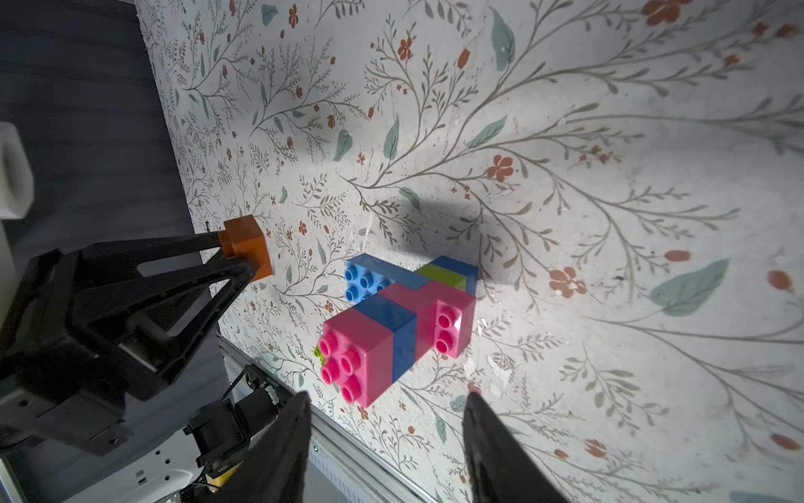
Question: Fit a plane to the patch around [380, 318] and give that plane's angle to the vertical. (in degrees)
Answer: 1 deg

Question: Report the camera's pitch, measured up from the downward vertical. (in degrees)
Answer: 42 deg

